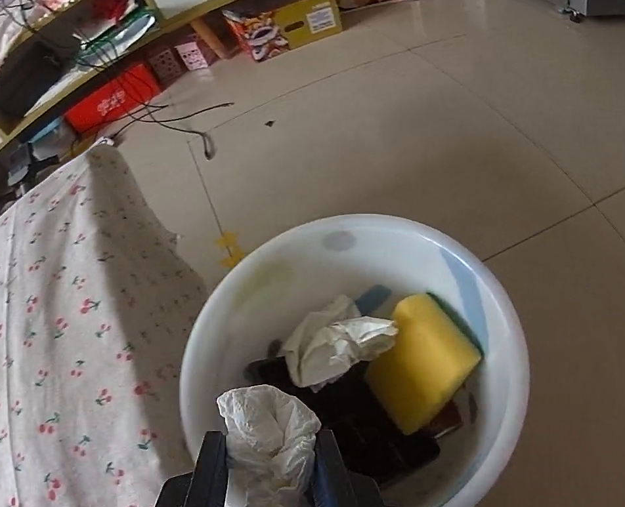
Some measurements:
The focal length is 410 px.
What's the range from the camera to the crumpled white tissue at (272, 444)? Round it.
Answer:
0.10 m
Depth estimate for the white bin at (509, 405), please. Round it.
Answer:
0.17 m
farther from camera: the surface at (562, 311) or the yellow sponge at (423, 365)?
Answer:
the surface at (562, 311)
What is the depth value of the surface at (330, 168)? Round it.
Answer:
0.73 m
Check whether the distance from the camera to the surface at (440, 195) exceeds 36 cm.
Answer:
yes
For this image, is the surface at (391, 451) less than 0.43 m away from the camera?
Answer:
yes
